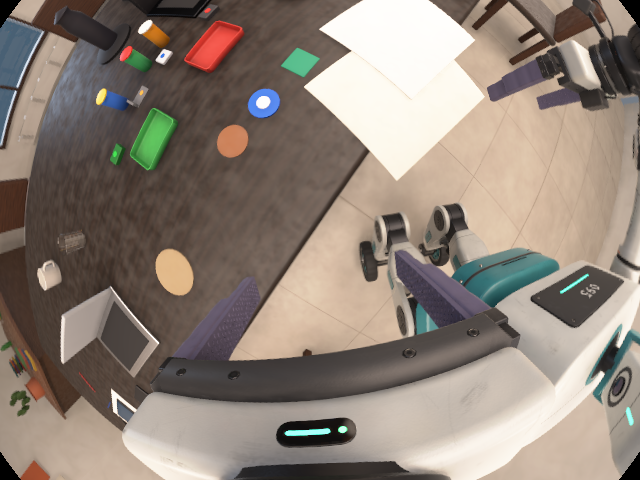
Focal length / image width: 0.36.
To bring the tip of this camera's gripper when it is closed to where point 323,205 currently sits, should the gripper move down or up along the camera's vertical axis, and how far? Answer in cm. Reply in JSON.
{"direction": "up", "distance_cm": 10.1}

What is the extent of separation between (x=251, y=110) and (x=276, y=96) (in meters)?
0.058

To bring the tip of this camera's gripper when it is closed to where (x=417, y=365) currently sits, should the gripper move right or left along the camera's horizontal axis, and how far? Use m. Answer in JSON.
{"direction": "right", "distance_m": 0.024}

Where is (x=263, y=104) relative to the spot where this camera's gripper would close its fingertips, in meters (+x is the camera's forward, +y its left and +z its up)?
(0.191, 0.118, 0.303)

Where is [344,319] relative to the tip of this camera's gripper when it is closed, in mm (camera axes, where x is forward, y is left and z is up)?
(1139, -144, -450)

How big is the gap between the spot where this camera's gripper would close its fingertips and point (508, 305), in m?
0.265

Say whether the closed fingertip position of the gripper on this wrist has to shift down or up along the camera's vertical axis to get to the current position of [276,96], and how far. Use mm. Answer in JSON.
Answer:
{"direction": "up", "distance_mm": 321}

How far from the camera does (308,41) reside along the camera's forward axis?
1.218 feet

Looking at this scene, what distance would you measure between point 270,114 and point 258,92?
0.197 feet

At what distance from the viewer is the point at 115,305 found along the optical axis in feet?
1.629

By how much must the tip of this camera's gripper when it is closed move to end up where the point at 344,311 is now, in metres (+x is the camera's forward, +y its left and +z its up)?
(1.127, -0.141, -0.394)

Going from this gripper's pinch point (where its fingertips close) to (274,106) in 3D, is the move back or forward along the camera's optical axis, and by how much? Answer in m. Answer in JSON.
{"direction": "forward", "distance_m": 0.196}

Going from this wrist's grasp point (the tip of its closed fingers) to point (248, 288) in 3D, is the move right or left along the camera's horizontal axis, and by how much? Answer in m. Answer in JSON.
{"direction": "left", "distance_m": 0.065}

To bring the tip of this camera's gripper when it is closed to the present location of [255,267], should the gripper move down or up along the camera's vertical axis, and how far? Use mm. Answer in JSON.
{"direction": "down", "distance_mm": 25}

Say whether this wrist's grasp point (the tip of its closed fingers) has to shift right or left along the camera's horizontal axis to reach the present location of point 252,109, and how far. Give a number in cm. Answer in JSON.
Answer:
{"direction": "left", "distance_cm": 14.1}

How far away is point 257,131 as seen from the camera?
418 mm

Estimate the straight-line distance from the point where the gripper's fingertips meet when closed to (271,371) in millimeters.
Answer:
141

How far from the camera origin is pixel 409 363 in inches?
2.31

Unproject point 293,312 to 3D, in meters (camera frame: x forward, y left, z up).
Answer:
(1.337, 0.159, -0.436)
